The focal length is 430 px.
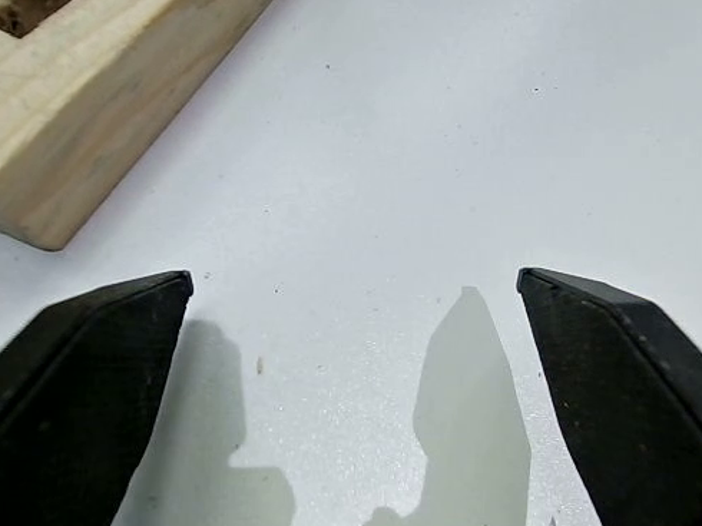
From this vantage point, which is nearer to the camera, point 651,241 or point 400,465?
point 400,465

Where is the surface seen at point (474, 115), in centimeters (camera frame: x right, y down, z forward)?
(4.2, -5.0, 14.8)

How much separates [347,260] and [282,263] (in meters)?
0.018

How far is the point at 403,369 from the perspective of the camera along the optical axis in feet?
0.358

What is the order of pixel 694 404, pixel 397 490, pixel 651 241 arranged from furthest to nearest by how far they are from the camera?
1. pixel 651 241
2. pixel 397 490
3. pixel 694 404

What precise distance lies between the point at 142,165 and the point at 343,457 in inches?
3.88

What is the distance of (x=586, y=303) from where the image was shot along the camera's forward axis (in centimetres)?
7.4

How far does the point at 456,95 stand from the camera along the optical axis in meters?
0.151

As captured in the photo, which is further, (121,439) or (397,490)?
(397,490)

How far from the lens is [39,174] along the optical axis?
0.101m

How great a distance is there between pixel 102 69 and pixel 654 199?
0.161 meters

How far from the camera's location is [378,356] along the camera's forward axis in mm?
110

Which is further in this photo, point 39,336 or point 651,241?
point 651,241

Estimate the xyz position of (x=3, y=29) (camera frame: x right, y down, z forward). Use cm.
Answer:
(-9.1, -6.1, 11.2)

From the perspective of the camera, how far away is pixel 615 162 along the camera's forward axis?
0.467 ft

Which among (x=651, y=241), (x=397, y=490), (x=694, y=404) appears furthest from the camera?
(x=651, y=241)

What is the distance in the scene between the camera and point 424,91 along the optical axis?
151 mm

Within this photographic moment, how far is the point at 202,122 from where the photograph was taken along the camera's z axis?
0.137 metres

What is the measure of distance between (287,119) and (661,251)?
0.393ft

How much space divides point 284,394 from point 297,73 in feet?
0.350

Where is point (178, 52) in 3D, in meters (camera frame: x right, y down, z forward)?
(-0.052, -0.063, 0.130)

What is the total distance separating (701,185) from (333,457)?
0.464ft

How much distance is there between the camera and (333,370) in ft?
0.355
